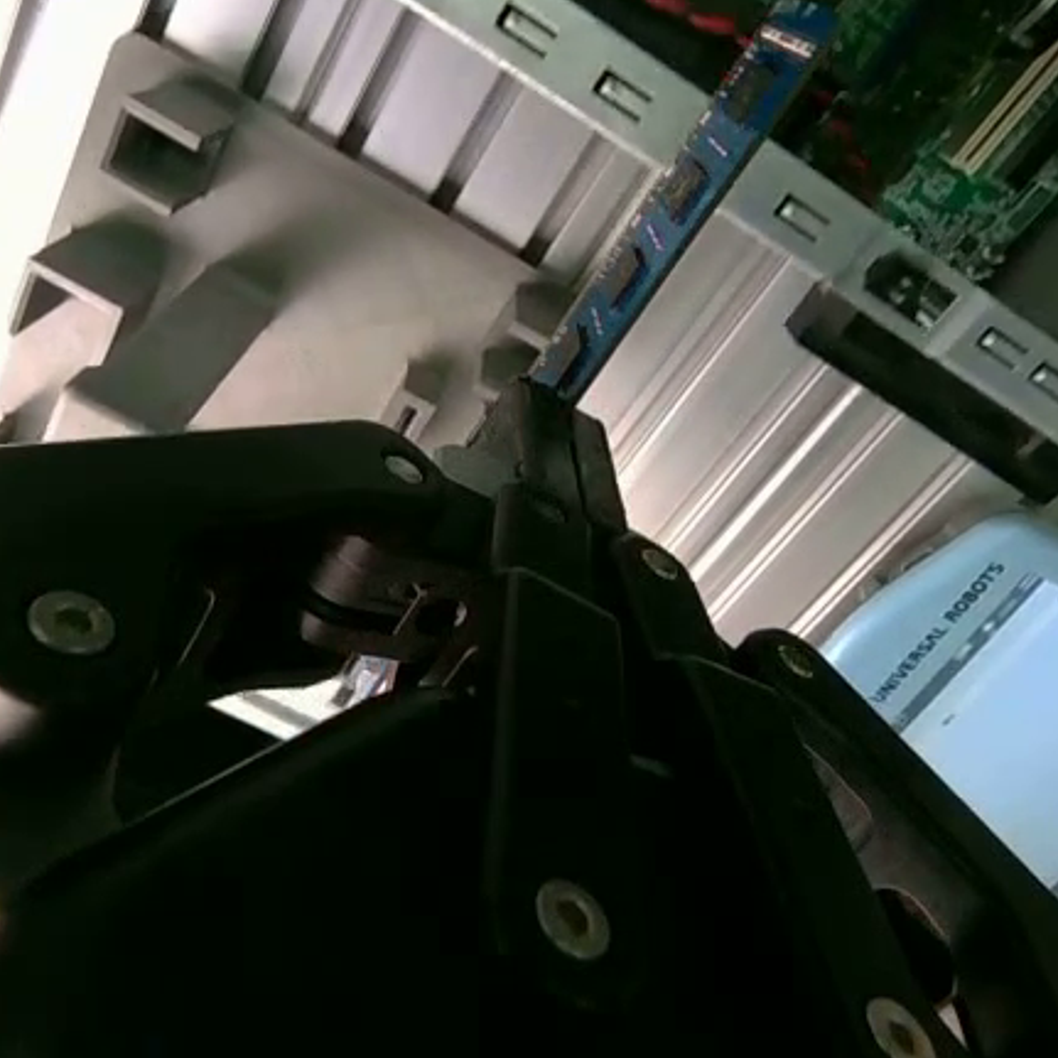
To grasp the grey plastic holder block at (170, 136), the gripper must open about 39 mm.
